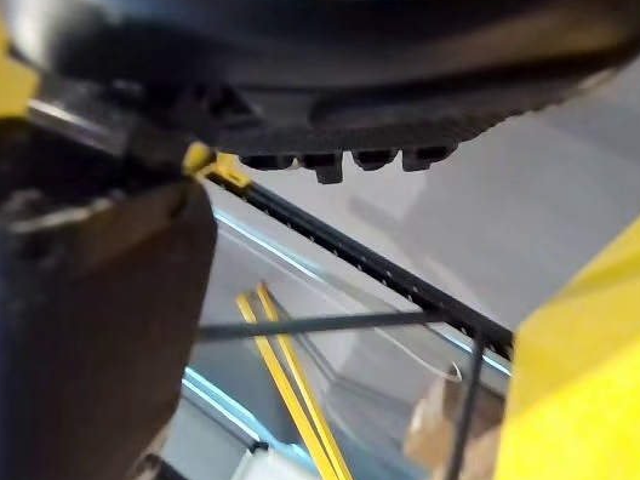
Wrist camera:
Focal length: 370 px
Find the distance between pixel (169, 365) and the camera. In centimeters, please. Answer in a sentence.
The camera is 6.5 cm from pixel (169, 365).
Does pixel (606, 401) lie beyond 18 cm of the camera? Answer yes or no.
yes
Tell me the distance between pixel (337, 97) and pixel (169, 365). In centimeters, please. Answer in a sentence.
I get 5.4 cm.
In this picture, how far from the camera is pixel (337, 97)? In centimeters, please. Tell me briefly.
Around 5.8 cm.
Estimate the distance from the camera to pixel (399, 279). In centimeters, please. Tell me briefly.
Depth: 72.2 cm.
